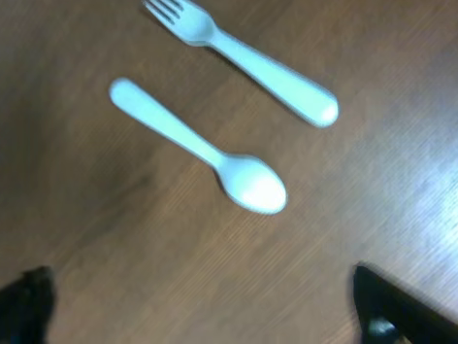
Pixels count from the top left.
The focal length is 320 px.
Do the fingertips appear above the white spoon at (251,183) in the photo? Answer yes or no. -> No
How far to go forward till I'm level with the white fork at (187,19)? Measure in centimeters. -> 18.6cm
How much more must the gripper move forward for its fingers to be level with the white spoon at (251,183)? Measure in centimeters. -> 12.9cm
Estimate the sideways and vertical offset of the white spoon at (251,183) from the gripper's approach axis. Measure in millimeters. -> Right 40mm, down 32mm
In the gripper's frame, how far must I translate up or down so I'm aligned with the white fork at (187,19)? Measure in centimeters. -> Up 7.4cm
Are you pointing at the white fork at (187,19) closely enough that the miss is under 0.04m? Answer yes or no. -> No
